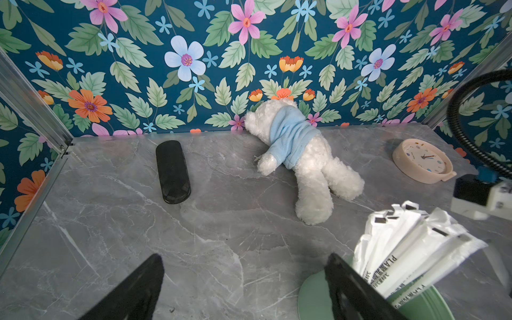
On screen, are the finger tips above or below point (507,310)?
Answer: above
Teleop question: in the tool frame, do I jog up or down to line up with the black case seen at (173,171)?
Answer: down
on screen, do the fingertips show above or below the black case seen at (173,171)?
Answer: below
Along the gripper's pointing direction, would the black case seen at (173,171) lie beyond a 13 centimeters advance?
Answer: yes
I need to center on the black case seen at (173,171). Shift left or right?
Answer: left
